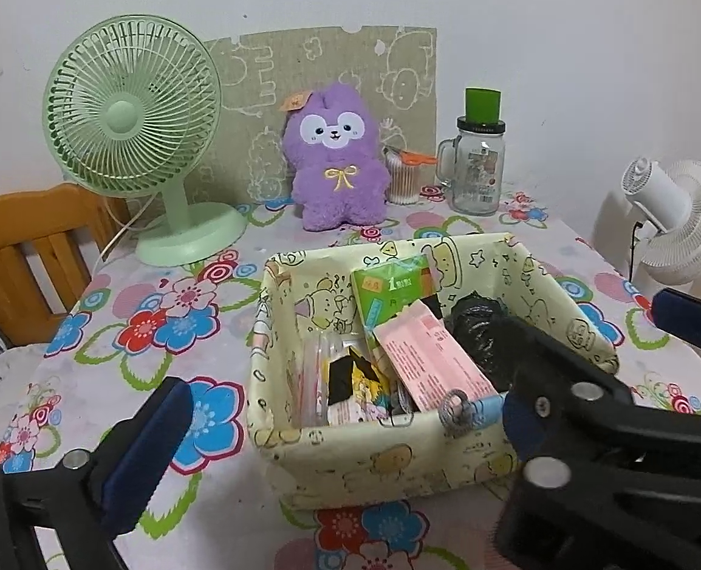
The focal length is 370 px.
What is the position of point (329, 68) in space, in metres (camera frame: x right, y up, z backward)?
(-0.032, 0.339, -0.517)

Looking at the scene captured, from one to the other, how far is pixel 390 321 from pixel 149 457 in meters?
0.190

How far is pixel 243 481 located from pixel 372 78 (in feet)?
1.871

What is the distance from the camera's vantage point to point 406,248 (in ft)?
0.906

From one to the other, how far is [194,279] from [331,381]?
0.280 meters

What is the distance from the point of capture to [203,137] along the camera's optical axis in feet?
1.241

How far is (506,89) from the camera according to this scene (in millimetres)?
564

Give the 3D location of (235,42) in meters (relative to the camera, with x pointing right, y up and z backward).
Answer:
(-0.177, 0.372, -0.467)

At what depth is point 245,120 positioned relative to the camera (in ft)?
1.780

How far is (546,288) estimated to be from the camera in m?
0.231

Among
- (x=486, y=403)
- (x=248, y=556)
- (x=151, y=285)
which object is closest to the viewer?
(x=486, y=403)

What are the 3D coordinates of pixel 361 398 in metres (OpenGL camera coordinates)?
(0.006, -0.066, -0.209)

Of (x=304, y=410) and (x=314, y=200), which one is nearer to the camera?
(x=304, y=410)

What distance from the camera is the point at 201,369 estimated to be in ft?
1.017

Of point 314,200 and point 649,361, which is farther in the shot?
point 314,200

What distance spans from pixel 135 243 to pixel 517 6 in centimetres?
76.6

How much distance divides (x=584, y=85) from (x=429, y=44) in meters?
0.348

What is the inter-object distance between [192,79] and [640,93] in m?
0.893

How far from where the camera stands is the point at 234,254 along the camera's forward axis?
475mm

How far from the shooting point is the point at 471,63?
1.750 feet

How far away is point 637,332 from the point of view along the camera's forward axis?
1.005 feet

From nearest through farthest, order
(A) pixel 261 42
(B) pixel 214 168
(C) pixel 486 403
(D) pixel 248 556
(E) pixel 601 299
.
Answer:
(C) pixel 486 403, (D) pixel 248 556, (E) pixel 601 299, (A) pixel 261 42, (B) pixel 214 168

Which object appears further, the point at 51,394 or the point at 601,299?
the point at 601,299
